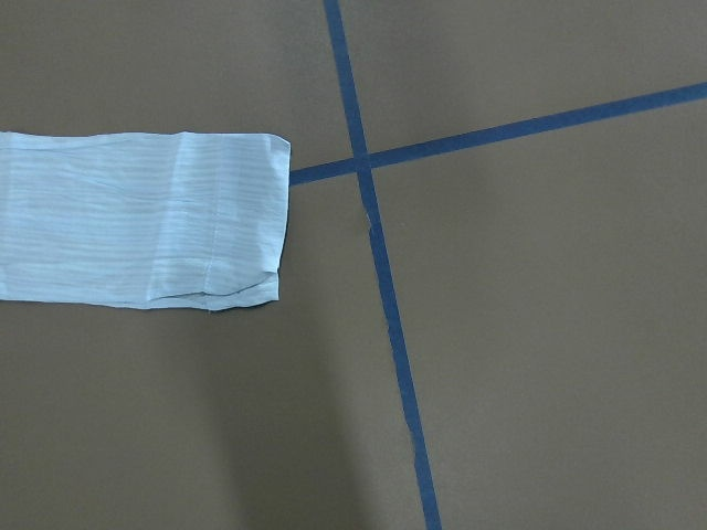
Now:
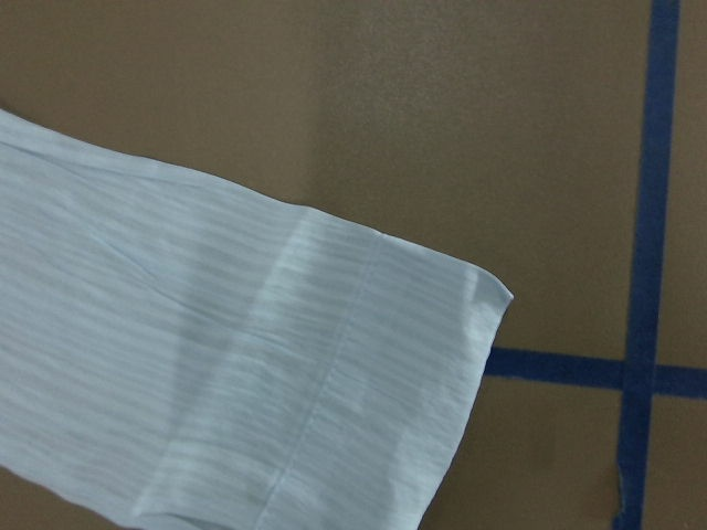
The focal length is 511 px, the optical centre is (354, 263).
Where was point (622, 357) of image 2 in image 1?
[352, 155]
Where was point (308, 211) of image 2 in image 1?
[183, 134]
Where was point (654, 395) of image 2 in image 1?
[372, 169]
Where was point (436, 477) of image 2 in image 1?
[280, 238]
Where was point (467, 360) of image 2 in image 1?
[278, 179]
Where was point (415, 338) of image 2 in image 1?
[251, 177]
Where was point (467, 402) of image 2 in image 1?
[285, 199]
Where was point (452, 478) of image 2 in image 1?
[289, 237]
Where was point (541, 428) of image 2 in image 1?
[323, 201]
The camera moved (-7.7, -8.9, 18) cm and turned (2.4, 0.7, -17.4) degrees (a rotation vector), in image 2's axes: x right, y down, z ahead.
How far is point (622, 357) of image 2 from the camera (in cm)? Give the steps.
Match in image 1: (352, 155)
Lens distortion: small
With the camera's turn undone = (352, 155) rotated by (-2.4, -0.7, 17.4) degrees = (375, 180)
Disparity in x = 375 - 622 = -247 px
Pixels from centre = 375 - 354 = 21 px
Depth = (focal length × move right - pixels from centre × move ahead) / disparity = (511 × (-7.7) - 21 × 18) / (-247) = (-3934.7 - 378) / (-247) = -4312.7 / (-247) = 17.5 cm
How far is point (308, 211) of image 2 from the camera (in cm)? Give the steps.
Match in image 1: (183, 134)
Lens distortion: small
With the camera's turn undone = (183, 134) rotated by (-2.4, -0.7, 17.4) degrees = (221, 110)
Disparity in y = 110 - 211 = -101 px
Pixels from centre = 110 - 263 = -153 px
Depth = (focal length × move down - pixels from centre × move ahead) / disparity = (511 × (-8.9) - (-153) × 18) / (-101) = (-4547.9 - (-2754)) / (-101) = -1793.9 / (-101) = 17.8 cm
